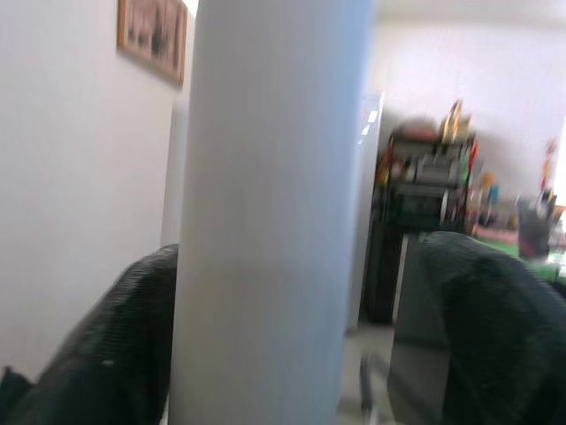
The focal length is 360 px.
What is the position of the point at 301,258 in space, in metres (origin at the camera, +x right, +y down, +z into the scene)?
(0.002, 0.007, 0.056)

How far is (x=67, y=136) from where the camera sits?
0.774m

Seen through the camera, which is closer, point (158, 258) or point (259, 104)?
point (259, 104)

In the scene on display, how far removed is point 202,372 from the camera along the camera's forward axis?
0.196 feet

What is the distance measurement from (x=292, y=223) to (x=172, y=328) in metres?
0.034

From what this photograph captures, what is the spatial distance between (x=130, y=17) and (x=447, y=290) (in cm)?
101.1

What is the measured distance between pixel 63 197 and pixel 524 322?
88.6 cm

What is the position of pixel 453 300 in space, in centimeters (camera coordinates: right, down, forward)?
(3.6, 1.8, 7.7)

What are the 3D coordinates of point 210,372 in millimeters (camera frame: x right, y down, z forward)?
(-12, 26, 59)

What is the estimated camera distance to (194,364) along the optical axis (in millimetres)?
61

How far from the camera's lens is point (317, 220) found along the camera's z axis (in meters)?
0.057

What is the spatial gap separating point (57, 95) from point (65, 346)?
87.1 cm

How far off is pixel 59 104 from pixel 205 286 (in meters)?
0.875

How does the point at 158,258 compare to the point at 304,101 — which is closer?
the point at 304,101

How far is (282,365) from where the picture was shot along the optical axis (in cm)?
5.7

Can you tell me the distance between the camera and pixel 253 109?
0.055 m

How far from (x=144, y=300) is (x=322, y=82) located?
0.049 m

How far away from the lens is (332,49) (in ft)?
0.178

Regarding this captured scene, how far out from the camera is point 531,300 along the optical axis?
6.3cm

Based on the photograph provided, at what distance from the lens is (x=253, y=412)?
5.7cm
